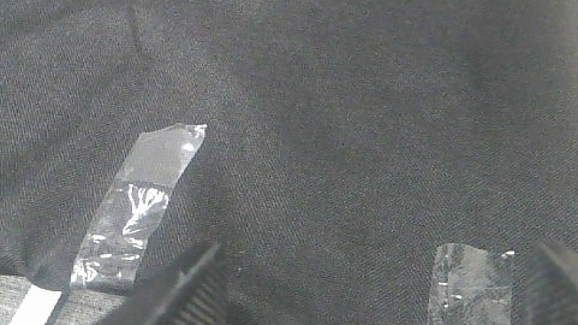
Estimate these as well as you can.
Is the gripper pointing at the black cloth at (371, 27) tightly enough, meaning within 4 cm?
=> yes
How far back from the lens is the black cloth?
=> 44.0 cm
